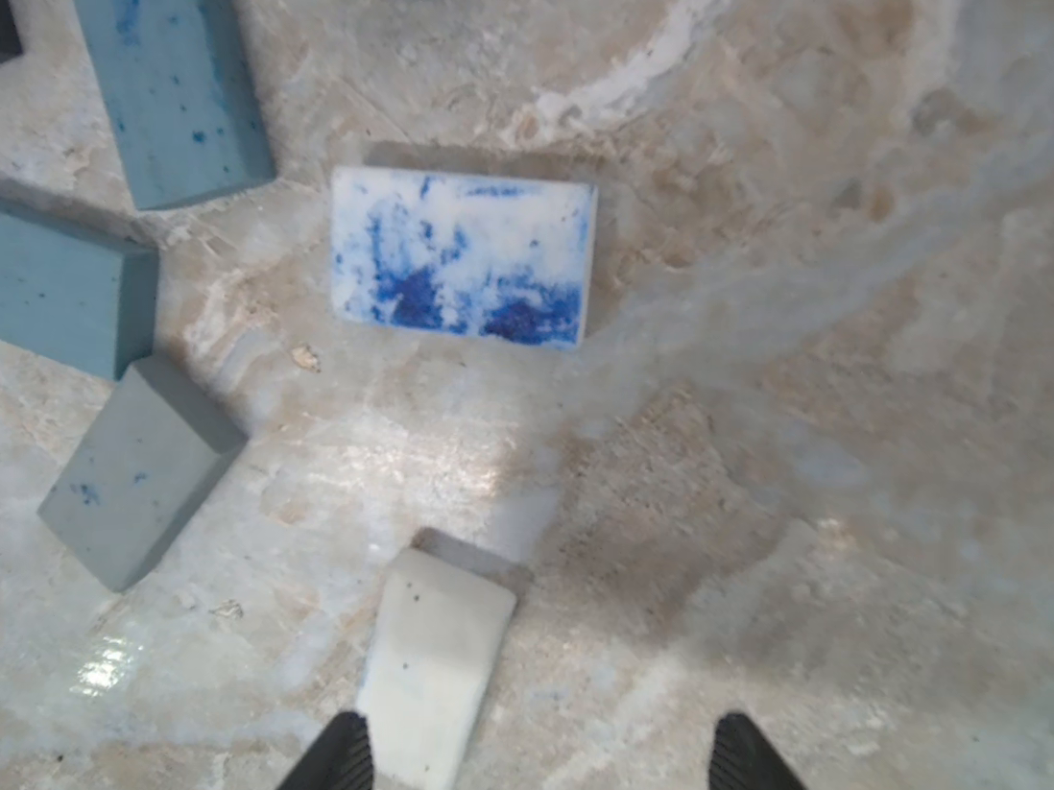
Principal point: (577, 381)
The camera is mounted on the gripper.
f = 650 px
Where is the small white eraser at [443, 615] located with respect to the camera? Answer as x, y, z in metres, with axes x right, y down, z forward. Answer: (-0.019, 0.041, 0.123)
